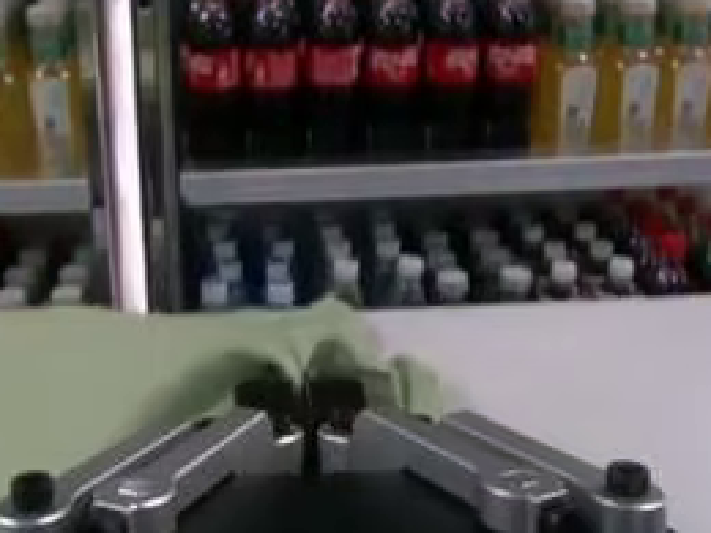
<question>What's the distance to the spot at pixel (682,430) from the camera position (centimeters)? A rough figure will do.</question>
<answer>46 cm.</answer>
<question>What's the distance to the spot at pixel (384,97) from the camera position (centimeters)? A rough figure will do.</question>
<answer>107 cm.</answer>
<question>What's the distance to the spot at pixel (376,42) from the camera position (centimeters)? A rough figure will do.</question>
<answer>105 cm.</answer>
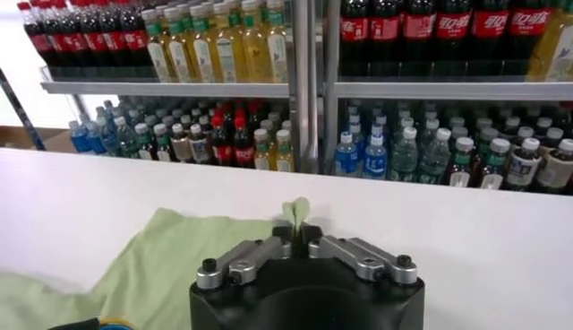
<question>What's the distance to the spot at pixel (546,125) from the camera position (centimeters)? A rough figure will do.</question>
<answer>69 cm.</answer>
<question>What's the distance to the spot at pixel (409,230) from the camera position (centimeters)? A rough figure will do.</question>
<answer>37 cm.</answer>
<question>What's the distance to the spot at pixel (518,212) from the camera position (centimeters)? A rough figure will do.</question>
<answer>38 cm.</answer>
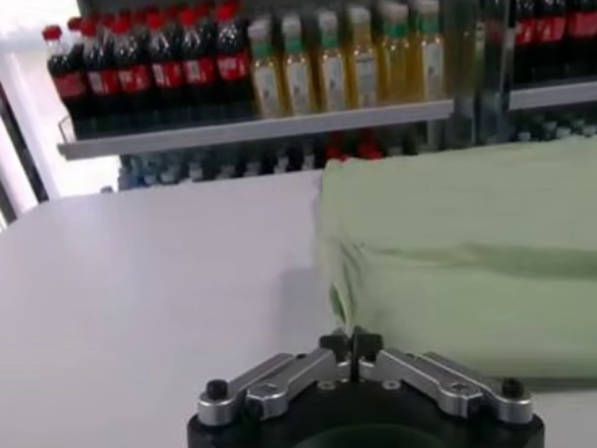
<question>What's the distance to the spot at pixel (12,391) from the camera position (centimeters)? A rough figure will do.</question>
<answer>26 cm.</answer>
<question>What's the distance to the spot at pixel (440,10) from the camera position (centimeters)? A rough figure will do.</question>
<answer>93 cm.</answer>
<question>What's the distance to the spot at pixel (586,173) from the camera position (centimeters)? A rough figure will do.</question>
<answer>40 cm.</answer>
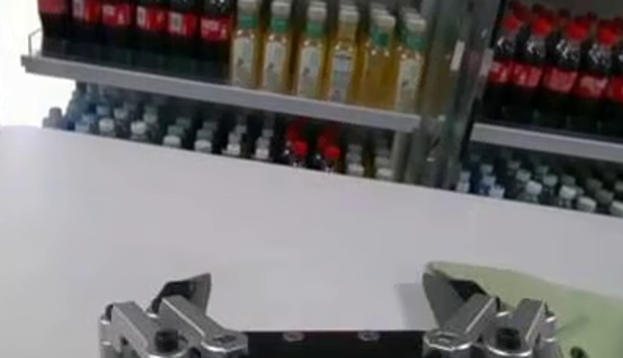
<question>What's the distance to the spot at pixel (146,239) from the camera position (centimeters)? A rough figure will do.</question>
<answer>45 cm.</answer>
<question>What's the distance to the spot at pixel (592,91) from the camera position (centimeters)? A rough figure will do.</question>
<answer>114 cm.</answer>
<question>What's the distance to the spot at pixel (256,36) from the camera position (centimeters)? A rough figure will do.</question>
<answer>110 cm.</answer>
